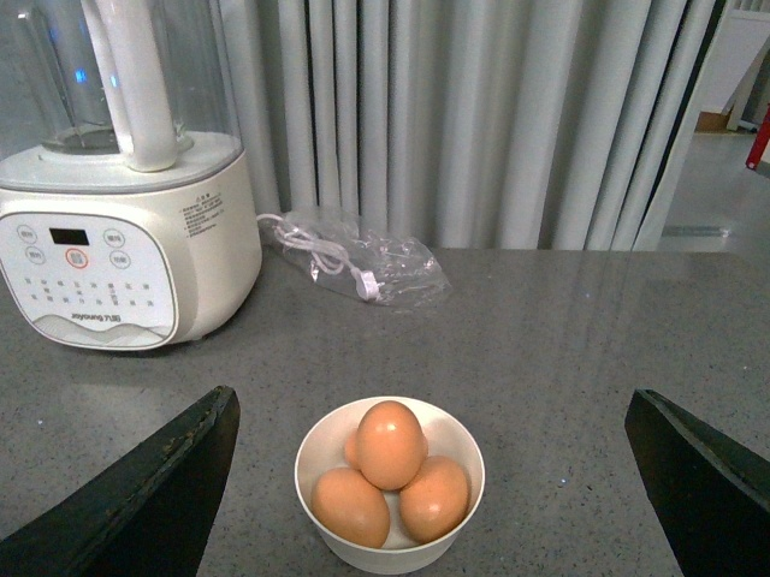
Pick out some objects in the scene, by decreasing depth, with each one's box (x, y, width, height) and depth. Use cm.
- power cord in plastic bag: [257, 207, 194, 100], 60.1 cm
- white blender: [0, 0, 261, 350], 36.8 cm
- brown egg: [344, 429, 16, 41], 32.6 cm
- white bowl: [295, 397, 190, 178], 32.3 cm
- brown egg: [399, 456, 70, 87], 28.3 cm
- brown egg: [356, 400, 71, 90], 28.2 cm
- brown egg: [310, 468, 80, 80], 28.1 cm

